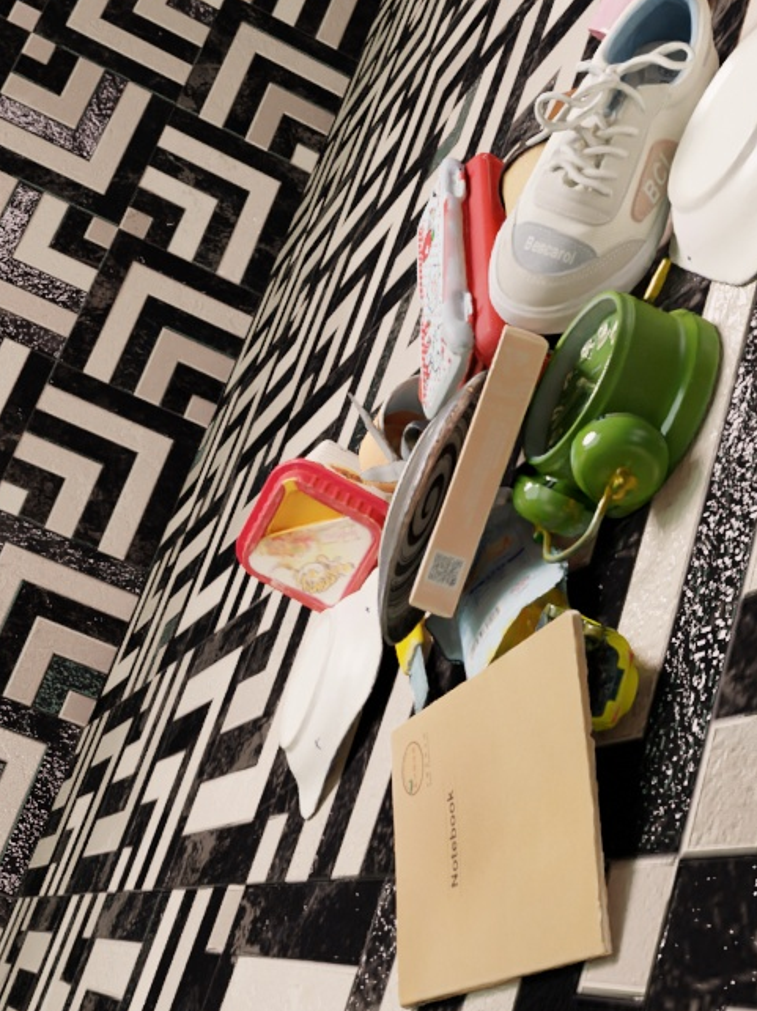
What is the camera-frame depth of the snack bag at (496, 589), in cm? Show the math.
Edge pixels: (435, 639), (539, 539)
Actual size across the view ≈ 8.3 cm
Size in the image = sqrt((539 - 435)^2 + (639 - 539)^2) = 144 px
Focal length ≈ 1440 px
Depth = focal length * actual size / size in the image = 1440 * 8.3 / 144 = 83.0 cm
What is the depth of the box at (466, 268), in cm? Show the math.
Edge pixels: (442, 157), (440, 411)
Actual size across the view ≈ 17.5 cm
Size in the image = sqrt((442 - 440)^2 + (411 - 157)^2) = 254 px
Depth = focal length * actual size / size in the image = 1440 * 17.5 / 254 = 99.2 cm
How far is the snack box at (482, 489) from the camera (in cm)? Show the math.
Edge pixels: (528, 331), (429, 615)
Actual size across the view ≈ 16.6 cm
Size in the image = sqrt((528 - 429)^2 + (615 - 331)^2) = 301 px
Depth = focal length * actual size / size in the image = 1440 * 16.6 / 301 = 79.4 cm
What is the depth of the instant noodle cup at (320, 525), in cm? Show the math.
Edge pixels: (351, 472), (285, 596)
Actual size across the view ≈ 11.6 cm
Size in the image = sqrt((351 - 285)^2 + (596 - 472)^2) = 140 px
Depth = focal length * actual size / size in the image = 1440 * 11.6 / 140 = 119.3 cm
